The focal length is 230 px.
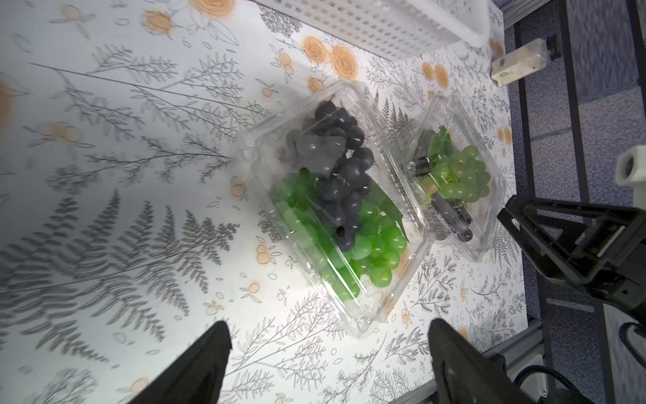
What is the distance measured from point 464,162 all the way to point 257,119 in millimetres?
240

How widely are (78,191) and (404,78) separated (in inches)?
14.61

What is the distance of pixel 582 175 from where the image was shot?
0.479 metres

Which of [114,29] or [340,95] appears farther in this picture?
[340,95]

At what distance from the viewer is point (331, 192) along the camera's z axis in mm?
169

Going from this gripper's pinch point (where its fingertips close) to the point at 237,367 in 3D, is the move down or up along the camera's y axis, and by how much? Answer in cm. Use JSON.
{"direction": "down", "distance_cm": 7.6}

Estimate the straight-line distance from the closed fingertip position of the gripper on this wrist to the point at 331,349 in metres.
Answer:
0.163

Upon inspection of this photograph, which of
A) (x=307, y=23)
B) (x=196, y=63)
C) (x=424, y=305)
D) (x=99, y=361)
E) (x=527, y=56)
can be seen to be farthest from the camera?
(x=527, y=56)

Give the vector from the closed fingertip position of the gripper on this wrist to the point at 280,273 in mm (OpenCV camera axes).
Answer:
(-42, 12, 114)

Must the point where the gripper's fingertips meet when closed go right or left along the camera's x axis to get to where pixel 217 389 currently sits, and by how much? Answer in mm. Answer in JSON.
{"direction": "left", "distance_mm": 42}

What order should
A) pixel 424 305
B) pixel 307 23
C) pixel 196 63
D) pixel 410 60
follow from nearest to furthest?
1. pixel 196 63
2. pixel 307 23
3. pixel 424 305
4. pixel 410 60

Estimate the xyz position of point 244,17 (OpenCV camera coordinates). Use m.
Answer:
(-0.077, -0.161, 0.213)

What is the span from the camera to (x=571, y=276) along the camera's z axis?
0.184 meters

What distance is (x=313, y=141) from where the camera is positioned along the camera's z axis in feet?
0.552

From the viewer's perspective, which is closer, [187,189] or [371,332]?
[187,189]

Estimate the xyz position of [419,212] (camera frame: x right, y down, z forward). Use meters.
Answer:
(0.105, 0.013, 0.255)

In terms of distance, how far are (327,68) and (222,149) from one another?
0.150m

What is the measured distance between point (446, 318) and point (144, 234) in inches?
14.96

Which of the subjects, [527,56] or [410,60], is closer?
[410,60]

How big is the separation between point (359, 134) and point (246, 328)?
0.178m

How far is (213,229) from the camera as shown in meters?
0.183

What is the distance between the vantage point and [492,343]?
1.309 ft

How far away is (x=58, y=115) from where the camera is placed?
0.143 m

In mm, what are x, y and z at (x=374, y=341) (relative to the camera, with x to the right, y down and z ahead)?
(56, 151, 261)

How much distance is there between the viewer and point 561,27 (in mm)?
525

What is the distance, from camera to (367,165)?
0.611ft

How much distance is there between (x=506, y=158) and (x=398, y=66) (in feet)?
1.154
